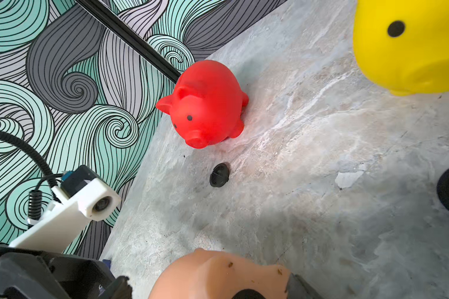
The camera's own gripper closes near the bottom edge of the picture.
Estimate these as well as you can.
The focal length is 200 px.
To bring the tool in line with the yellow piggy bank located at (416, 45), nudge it right.
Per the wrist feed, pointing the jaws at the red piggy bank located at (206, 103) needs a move up.
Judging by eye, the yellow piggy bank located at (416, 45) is 11.1 cm from the camera.
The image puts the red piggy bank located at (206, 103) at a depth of 25.8 cm.
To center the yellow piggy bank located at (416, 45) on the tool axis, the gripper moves 11.9 cm to the right and 9.8 cm up.
